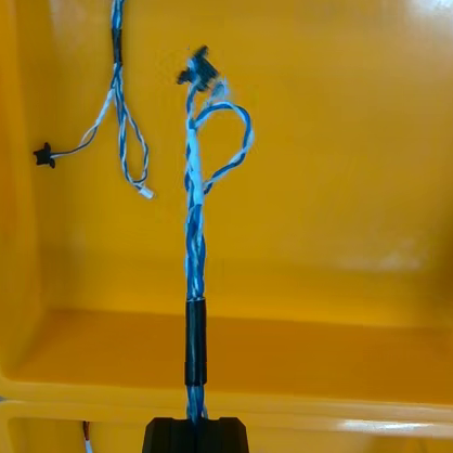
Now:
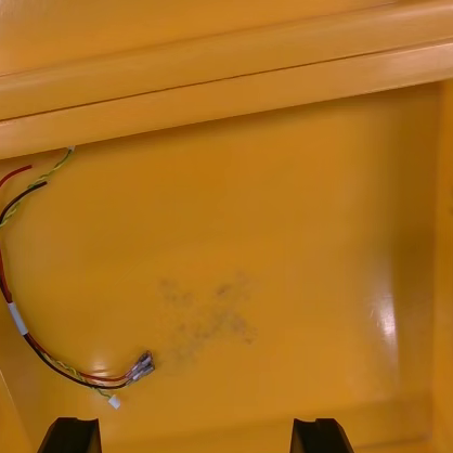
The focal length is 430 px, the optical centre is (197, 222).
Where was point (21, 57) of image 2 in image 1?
[149, 307]
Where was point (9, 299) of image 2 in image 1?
[87, 438]
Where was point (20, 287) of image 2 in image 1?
[97, 431]
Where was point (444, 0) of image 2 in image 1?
[447, 403]
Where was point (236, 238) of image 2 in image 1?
[262, 432]
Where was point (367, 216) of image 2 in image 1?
[357, 435]
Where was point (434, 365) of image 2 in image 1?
out of view
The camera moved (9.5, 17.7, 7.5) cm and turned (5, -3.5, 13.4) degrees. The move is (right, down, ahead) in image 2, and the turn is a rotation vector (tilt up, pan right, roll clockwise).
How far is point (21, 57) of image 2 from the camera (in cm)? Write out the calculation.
Same point in image 1: (149, 307)
Lens distortion: small
Corrected for the turn = (149, 307) rotated by (-5, 3.5, -13.4) degrees = (200, 352)
Parallax in y = 352 − 57 = 295 px
Pixels from centre = 352 − 222 = 130 px
Depth = (focal length × move down − pixels from centre × move ahead) / parallax = (430 × 17.7 − 130 × 7.5) / 295 = (7611 − 975) / 295 = 6636 / 295 = 22.5 cm
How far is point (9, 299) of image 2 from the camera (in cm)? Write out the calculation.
Same point in image 1: (87, 438)
Lens distortion: small
Corrected for the turn = (87, 438) rotated by (-5, 3.5, -13.4) degrees = (169, 502)
Parallax in y = 502 − 299 = 203 px
Pixels from centre = 502 − 222 = 280 px
Depth = (focal length × move down − pixels from centre × move ahead) / parallax = (430 × 17.7 − 280 × 7.5) / 203 = (7611 − 2100) / 203 = 5511 / 203 = 27.1 cm
